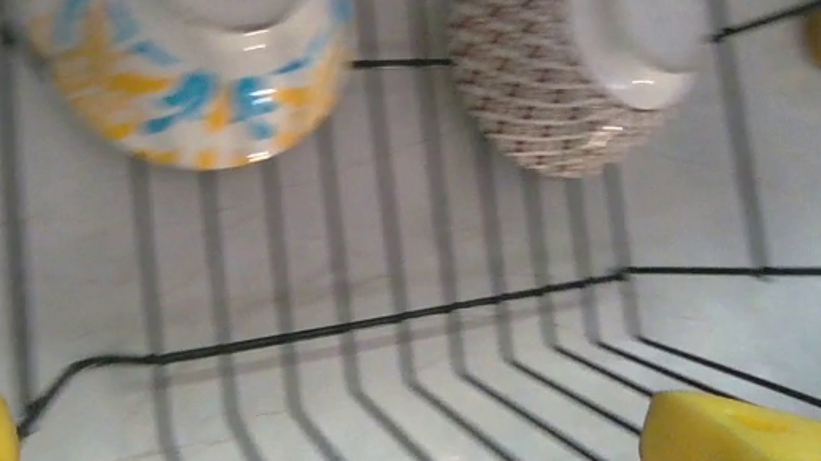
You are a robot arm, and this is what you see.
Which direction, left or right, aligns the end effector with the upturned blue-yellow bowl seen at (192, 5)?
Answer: Left
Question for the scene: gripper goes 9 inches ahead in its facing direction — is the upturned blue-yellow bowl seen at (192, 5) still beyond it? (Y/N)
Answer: N
